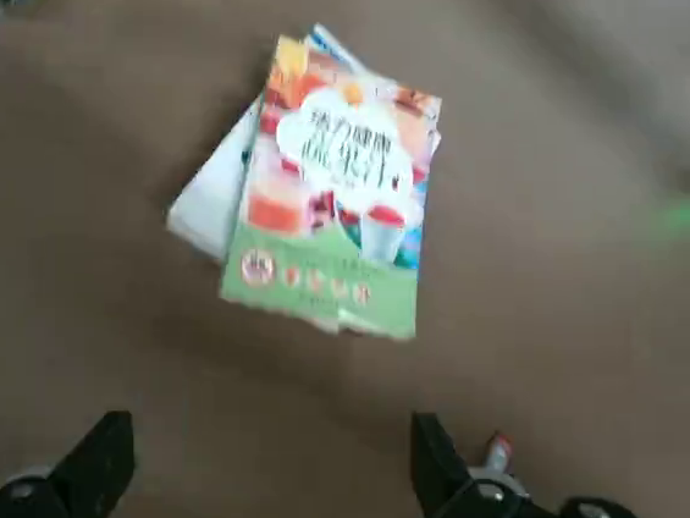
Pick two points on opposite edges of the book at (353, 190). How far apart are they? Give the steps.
Actual span ≈ 17.3 cm
Endpoints: (245, 169), (424, 205)
Span in the image = √((424 - 245)² + (205 - 169)²) = 183 px
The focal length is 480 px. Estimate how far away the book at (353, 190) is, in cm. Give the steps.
Distance from the camera = focal length × actual span / span in the image = 480 × 17.3 / 183 = 45.4 cm
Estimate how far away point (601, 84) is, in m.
0.703
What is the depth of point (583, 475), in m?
0.558
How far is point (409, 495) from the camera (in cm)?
46.2
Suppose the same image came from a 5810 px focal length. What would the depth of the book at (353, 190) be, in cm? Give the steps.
Distance from the camera = focal length × actual span / span in the image = 5810 × 17.3 / 183 = 549.3 cm
